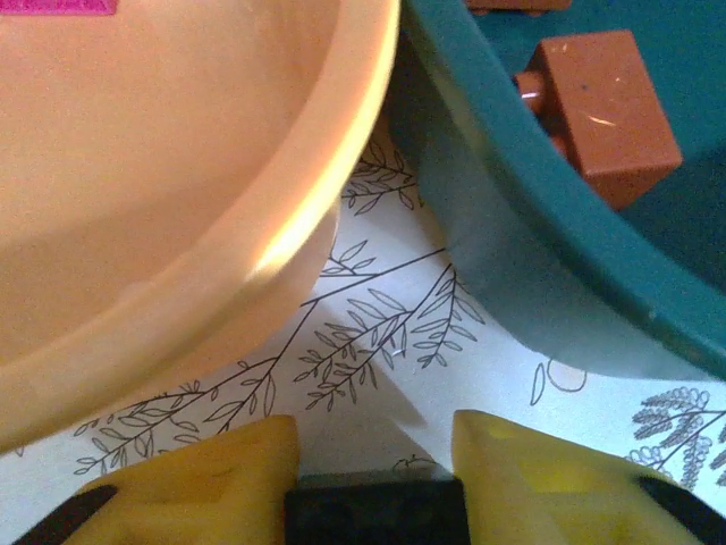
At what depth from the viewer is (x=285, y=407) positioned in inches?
3.88

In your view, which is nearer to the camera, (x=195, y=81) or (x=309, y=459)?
(x=309, y=459)

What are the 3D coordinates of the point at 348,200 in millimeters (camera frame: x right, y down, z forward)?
(-5, -19, 114)

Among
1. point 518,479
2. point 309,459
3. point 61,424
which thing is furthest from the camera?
point 309,459

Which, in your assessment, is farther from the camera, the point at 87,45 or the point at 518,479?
the point at 87,45

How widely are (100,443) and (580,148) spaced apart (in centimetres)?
11.5

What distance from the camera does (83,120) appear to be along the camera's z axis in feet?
0.373

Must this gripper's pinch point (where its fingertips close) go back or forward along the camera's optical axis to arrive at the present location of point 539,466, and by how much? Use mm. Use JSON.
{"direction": "back", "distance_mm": 23}

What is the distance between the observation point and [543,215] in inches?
1.66

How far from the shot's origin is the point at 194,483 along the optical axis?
0.073 meters

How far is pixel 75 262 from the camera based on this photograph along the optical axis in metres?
0.103

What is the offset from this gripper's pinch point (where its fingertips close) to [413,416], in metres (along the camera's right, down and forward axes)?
(0.009, -0.002, 0.005)

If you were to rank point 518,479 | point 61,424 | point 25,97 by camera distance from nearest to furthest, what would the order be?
1. point 61,424
2. point 518,479
3. point 25,97

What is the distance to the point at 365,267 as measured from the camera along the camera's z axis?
109 millimetres

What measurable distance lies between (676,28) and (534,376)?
4.46 inches

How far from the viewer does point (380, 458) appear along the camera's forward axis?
3.77 inches

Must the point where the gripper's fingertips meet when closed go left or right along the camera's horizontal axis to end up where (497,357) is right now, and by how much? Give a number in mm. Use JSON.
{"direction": "right", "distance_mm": 29}

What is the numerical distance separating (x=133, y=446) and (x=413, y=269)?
7.5 cm

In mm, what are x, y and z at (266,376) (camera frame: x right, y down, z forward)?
(-23, 23, 101)

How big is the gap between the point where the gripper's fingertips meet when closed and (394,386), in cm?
1.2

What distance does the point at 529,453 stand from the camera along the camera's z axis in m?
0.071

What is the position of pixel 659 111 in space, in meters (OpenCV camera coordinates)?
(0.055, -0.031, 0.083)

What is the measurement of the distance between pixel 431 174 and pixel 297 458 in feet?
0.213

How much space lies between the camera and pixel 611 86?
84mm

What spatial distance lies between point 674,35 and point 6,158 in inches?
7.38

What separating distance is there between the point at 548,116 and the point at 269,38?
0.074m

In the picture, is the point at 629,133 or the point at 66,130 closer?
the point at 629,133
